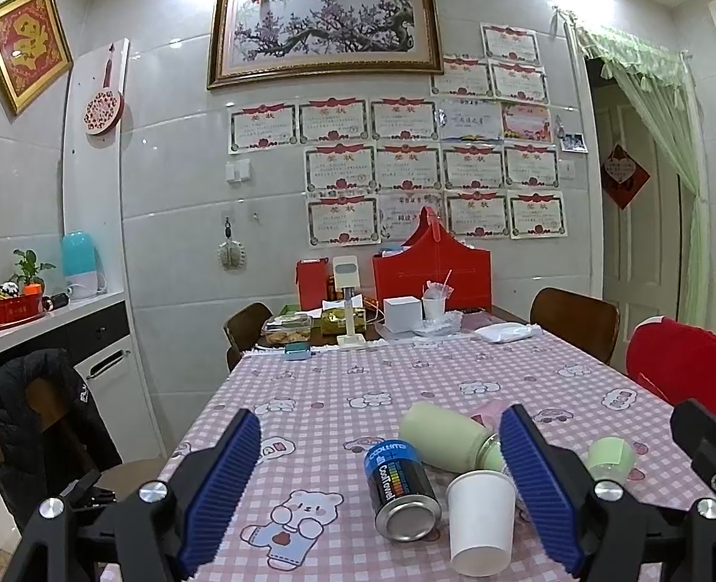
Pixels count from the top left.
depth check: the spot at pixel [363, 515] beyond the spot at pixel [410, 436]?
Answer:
no
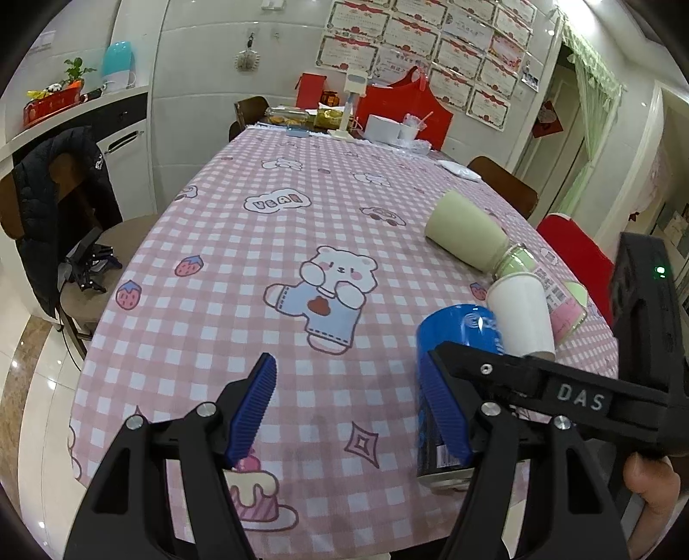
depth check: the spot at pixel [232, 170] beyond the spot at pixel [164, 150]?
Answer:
no
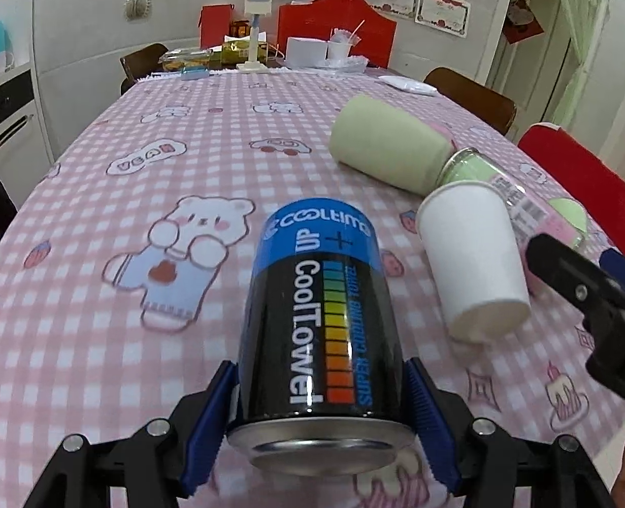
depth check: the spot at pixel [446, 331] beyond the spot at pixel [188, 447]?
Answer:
yes
